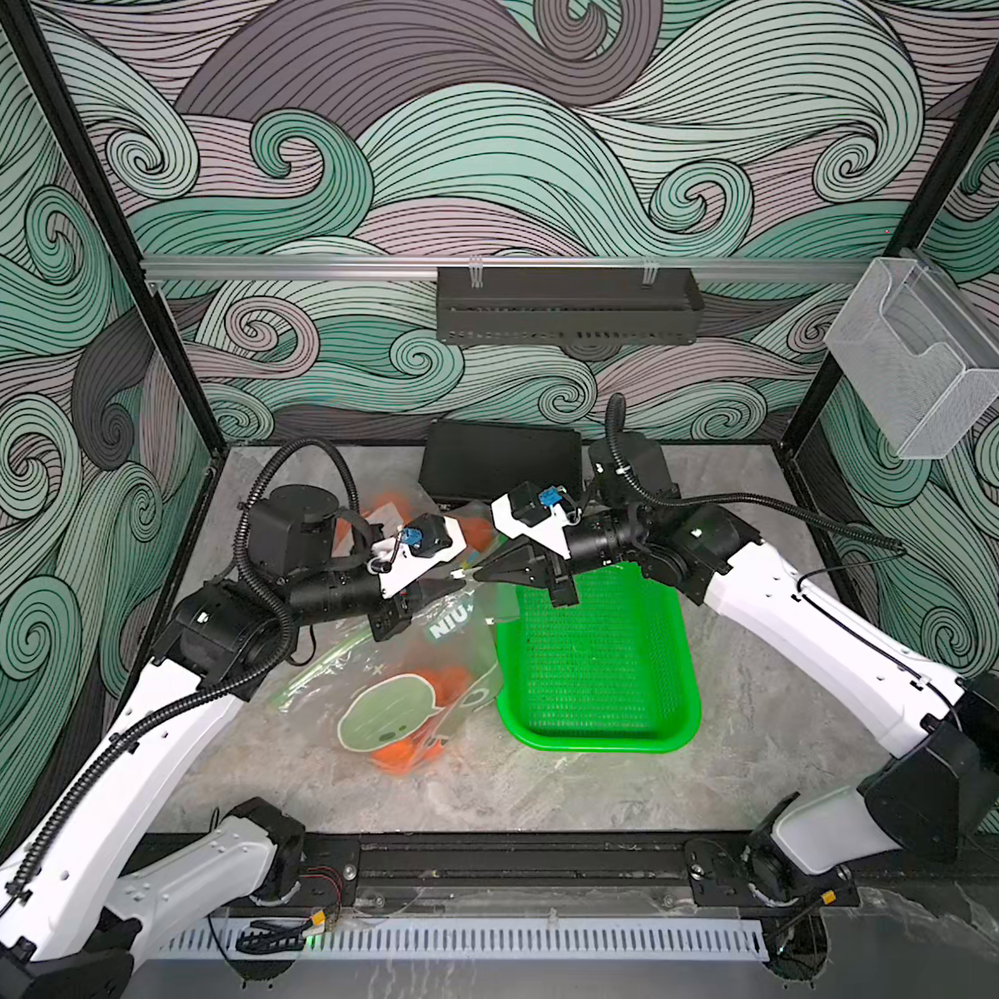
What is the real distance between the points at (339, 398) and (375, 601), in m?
0.74
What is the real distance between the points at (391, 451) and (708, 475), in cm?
63.0
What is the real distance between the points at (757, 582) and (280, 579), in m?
0.39
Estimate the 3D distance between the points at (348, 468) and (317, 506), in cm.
9.6
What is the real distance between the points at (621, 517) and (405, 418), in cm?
70.7
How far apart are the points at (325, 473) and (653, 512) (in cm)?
78.0
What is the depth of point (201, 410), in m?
1.18
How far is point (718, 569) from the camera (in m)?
0.51
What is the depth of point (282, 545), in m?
0.47
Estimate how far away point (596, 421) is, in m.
1.25
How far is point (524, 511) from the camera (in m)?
0.55
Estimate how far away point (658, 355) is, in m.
1.13
